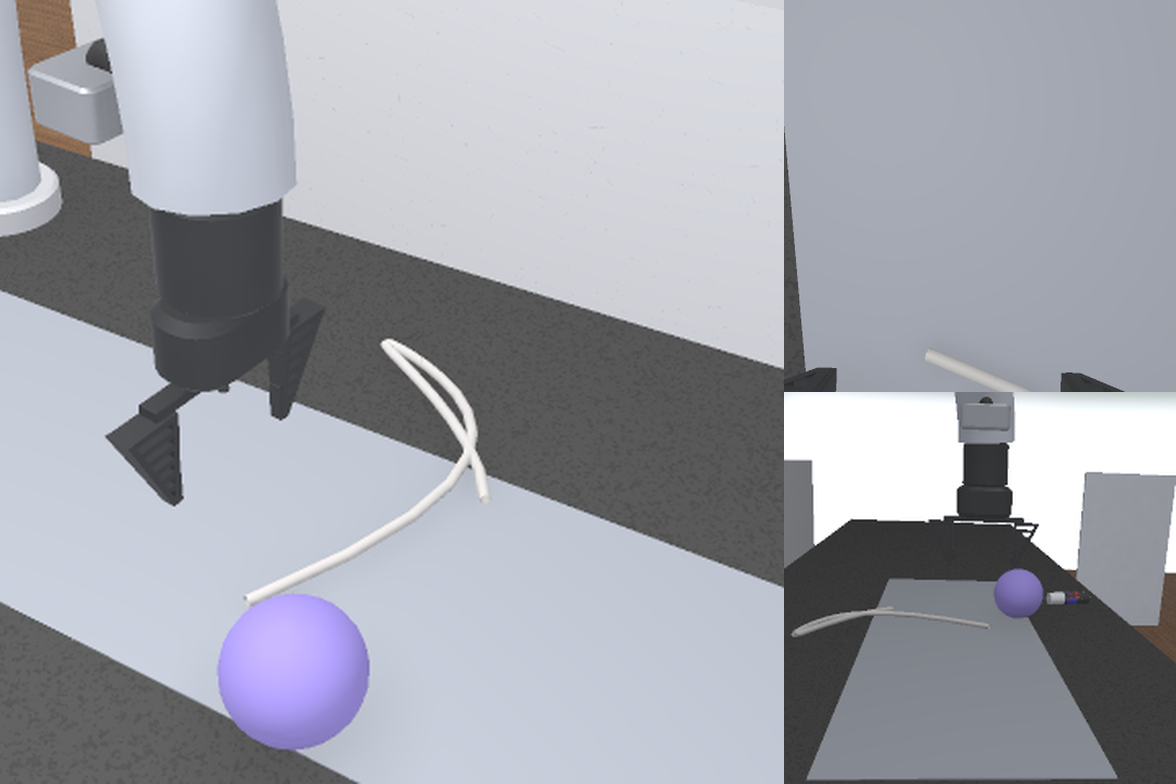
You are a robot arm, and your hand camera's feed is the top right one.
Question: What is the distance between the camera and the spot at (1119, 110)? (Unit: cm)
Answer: 24.0 cm

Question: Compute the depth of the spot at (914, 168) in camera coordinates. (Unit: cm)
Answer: 23.5 cm

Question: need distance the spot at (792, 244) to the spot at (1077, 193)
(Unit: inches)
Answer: 5.5 in

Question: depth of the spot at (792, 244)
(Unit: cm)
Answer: 23.3 cm

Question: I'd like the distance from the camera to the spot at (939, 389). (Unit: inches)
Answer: 9.2 in

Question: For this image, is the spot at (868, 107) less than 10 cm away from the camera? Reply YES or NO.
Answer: NO

